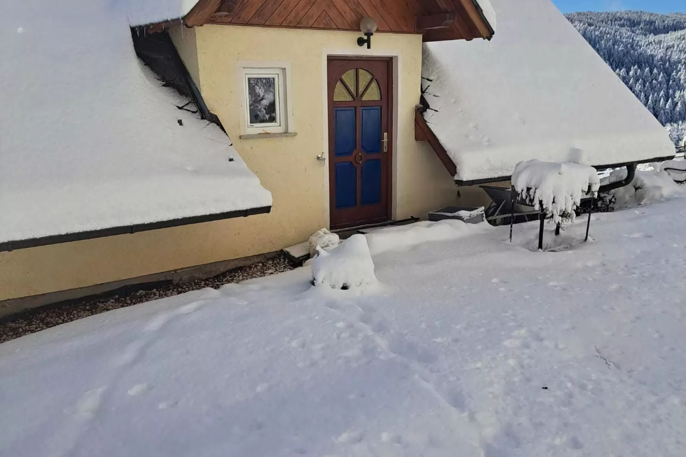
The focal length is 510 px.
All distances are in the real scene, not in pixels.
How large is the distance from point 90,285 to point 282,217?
2353 mm

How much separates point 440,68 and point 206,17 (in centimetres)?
409

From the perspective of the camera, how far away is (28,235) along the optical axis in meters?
4.27

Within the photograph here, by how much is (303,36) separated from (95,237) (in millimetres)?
3500

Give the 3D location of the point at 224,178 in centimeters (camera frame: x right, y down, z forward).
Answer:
(-122, -51, 527)

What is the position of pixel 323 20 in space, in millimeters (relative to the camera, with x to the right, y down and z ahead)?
(-244, -2615, 6445)

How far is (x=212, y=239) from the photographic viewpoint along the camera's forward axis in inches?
246

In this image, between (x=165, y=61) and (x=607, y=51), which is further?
(x=607, y=51)

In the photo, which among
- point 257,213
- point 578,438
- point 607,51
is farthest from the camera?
point 607,51

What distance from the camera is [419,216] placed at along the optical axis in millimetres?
7785

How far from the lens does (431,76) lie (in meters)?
7.99

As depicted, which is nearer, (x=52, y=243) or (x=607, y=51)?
(x=52, y=243)

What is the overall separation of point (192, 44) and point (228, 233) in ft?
7.31

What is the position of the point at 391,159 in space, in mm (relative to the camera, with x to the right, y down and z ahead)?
(706, -1010, 7473)

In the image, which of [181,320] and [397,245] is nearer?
[181,320]

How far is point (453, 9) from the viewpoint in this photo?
674 centimetres

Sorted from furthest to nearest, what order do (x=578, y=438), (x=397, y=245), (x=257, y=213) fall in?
1. (x=397, y=245)
2. (x=257, y=213)
3. (x=578, y=438)

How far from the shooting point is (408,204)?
765 cm

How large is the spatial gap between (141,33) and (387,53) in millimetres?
3207

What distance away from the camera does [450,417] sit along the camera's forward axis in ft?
10.1

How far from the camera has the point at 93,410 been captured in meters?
3.30

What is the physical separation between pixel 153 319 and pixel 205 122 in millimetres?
2399

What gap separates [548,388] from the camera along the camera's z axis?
3.39m
